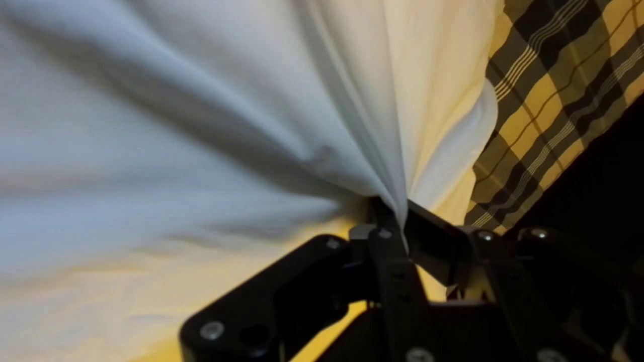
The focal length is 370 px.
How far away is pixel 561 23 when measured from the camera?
73.3 centimetres

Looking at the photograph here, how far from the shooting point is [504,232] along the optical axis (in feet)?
3.577

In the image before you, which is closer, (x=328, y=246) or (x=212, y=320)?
(x=212, y=320)

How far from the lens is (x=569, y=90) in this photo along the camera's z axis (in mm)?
859

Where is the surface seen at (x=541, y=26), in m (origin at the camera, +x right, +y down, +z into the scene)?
(0.420, -0.303, 0.718)

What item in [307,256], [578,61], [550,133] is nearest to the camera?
[307,256]

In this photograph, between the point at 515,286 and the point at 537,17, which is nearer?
the point at 515,286

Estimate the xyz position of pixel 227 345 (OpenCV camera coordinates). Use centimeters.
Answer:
(-2.1, 3.6, 8.1)

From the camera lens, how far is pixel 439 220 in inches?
5.39

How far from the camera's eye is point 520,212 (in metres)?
1.059

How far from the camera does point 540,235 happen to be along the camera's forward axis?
0.391 feet

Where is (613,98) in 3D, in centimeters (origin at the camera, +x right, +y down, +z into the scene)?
(75.4, -21.9, 96.5)

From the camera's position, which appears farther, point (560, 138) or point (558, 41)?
point (560, 138)

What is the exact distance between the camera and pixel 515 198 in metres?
0.999

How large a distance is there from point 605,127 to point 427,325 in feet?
4.041

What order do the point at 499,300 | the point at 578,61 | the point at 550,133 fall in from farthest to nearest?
the point at 550,133
the point at 578,61
the point at 499,300

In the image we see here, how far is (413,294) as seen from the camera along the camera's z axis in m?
0.090

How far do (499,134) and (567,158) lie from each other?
0.363m

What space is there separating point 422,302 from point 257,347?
0.130 ft

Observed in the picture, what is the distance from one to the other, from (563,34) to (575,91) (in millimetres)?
178

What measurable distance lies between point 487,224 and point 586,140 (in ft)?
1.190

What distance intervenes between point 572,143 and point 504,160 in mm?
276

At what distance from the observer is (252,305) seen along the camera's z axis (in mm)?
92
